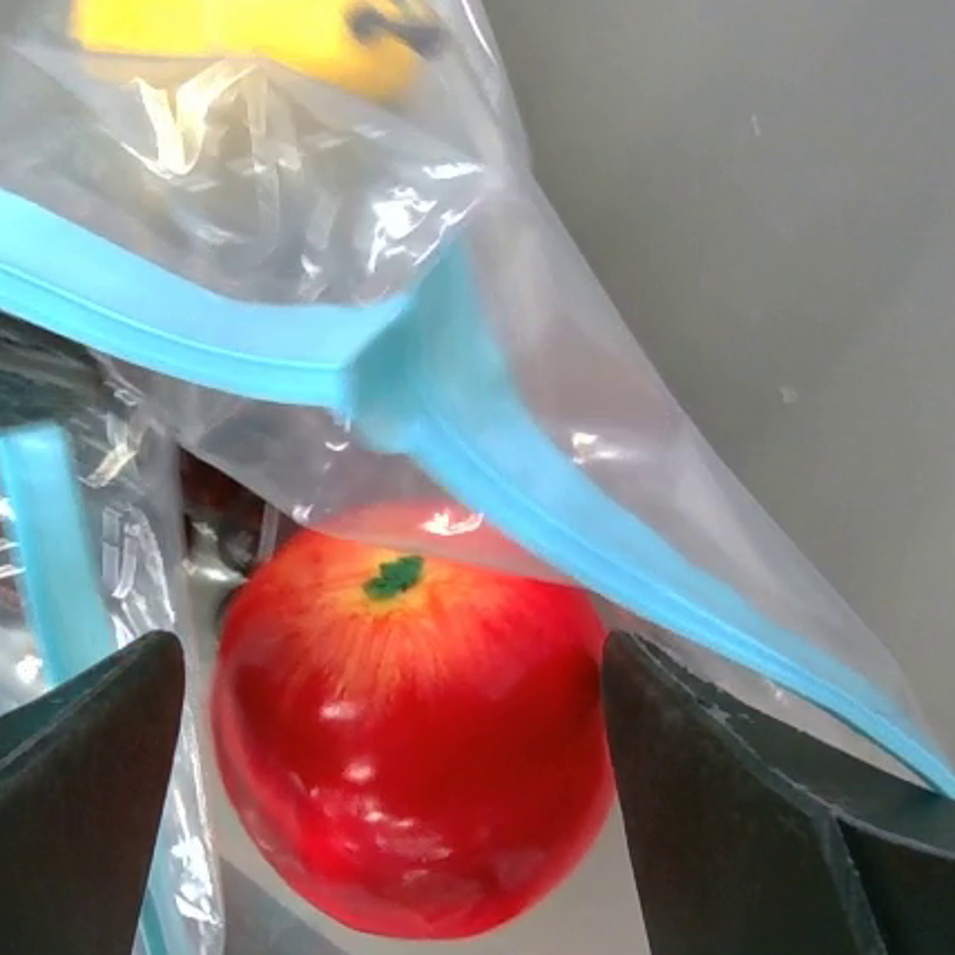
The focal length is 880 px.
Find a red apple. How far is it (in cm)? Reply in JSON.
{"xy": [409, 735], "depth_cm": 13.6}
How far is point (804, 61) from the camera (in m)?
0.211
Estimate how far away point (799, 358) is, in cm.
21.7
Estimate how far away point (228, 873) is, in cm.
25.4
